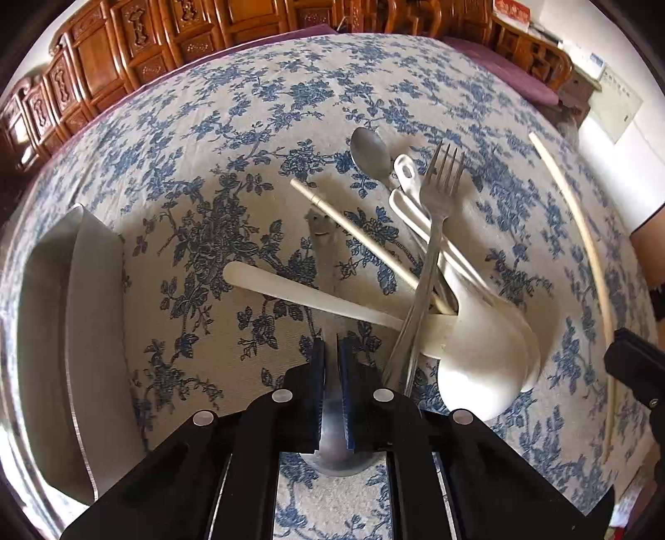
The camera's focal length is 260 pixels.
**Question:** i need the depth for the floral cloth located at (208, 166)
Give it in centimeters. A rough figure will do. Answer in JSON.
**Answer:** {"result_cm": 18}

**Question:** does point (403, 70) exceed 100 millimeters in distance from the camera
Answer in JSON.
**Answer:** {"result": true}

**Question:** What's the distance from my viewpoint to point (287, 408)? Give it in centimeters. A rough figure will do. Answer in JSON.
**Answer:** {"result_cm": 7}

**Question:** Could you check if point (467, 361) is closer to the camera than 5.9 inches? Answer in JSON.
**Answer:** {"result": true}

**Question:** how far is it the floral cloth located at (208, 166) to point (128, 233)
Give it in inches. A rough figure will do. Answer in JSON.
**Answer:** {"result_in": 4}

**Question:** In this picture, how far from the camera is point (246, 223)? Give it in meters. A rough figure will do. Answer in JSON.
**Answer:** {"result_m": 0.16}

